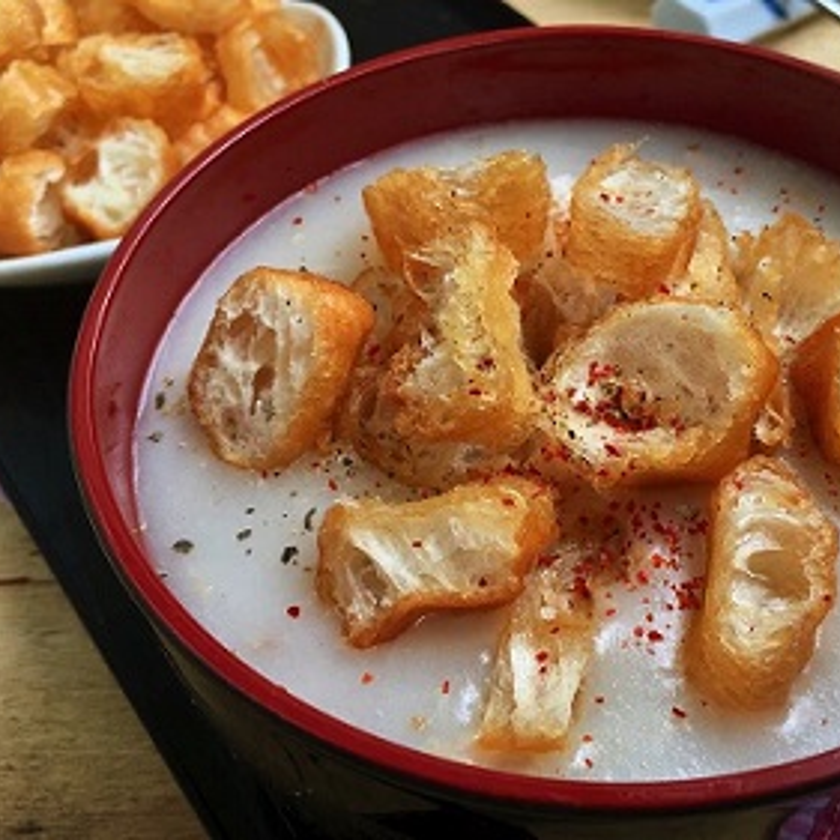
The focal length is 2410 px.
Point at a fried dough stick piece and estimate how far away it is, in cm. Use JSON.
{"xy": [760, 587], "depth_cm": 25.6}
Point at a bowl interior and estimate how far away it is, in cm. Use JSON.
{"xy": [692, 100], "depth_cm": 32.6}
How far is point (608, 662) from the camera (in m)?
0.26
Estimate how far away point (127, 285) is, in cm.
29.1
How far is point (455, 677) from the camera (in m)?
0.26
